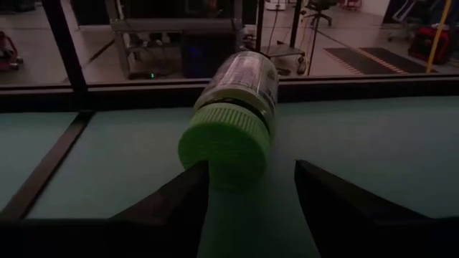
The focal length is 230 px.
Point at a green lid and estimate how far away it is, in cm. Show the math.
Pixel: (225, 138)
Opposite edges: (190, 123), (265, 168)
Span in the image = sqrt((265 - 190)^2 + (168 - 123)^2) = 87 px
True span ≈ 4.3 cm
Distance = focal length * true span / span in the image = 230 * 4.3 / 87 = 11.4 cm
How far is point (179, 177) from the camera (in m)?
0.087
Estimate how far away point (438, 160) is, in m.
0.164
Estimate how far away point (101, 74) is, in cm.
226.8
